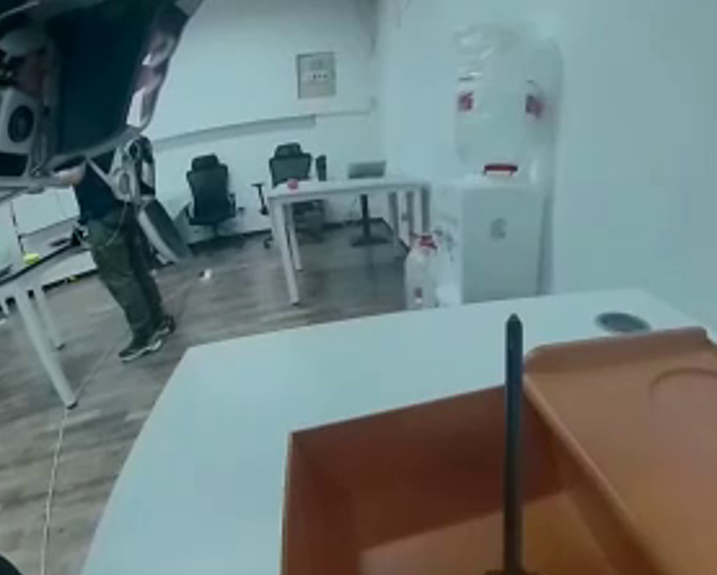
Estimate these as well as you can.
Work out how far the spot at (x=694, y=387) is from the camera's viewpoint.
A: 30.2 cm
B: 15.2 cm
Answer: B
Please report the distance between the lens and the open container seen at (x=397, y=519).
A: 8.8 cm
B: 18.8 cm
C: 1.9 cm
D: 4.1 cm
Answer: B
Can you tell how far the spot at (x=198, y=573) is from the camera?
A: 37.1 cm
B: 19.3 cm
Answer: B
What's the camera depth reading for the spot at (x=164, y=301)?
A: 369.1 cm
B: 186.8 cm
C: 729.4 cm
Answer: A
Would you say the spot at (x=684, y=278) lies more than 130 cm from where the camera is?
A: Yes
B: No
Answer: B
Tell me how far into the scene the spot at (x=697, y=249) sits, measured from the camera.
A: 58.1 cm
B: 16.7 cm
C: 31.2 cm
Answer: A
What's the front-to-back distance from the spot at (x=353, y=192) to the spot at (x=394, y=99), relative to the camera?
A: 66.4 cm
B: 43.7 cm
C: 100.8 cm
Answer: C
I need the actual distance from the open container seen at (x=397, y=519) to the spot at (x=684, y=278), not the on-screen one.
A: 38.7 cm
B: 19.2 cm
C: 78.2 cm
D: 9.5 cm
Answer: C
